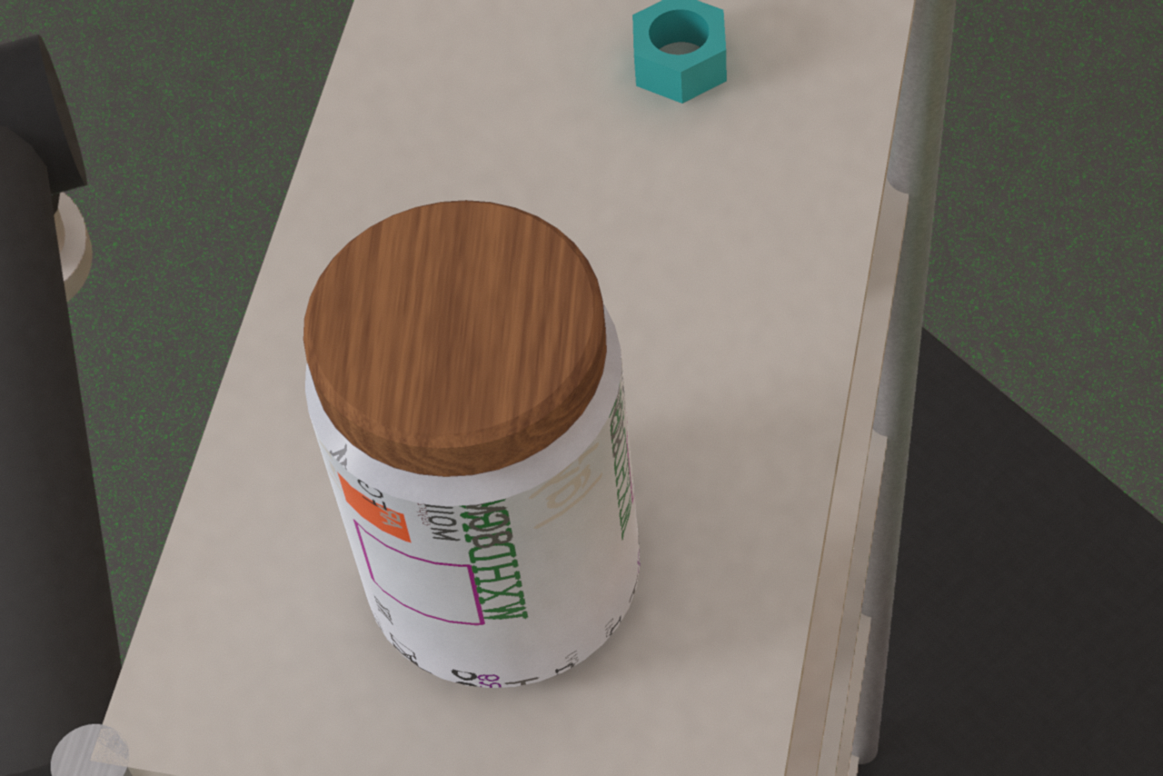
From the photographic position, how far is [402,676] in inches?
21.00

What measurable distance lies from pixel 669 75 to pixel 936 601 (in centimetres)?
72.6

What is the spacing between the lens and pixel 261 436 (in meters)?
0.574

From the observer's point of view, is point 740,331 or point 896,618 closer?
point 740,331

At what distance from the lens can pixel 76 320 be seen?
247.0 centimetres

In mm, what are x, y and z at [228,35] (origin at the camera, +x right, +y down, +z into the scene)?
(-426, -424, 2688)

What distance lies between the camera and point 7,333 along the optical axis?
3.038ft

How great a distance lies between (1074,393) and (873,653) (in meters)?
1.268

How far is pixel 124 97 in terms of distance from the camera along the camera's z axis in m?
2.645

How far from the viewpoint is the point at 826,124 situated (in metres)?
0.618

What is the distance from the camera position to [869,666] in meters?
1.135

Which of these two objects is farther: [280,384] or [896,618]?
[896,618]

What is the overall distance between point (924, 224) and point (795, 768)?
23.4cm

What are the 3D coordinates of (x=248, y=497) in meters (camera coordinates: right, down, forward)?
(-0.084, 0.028, 0.564)

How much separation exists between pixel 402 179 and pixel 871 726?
0.660m

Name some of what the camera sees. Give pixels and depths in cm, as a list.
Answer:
- jar [476,440]: 43.9 cm

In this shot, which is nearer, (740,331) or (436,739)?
(436,739)

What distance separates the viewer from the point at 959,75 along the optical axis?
2577 mm
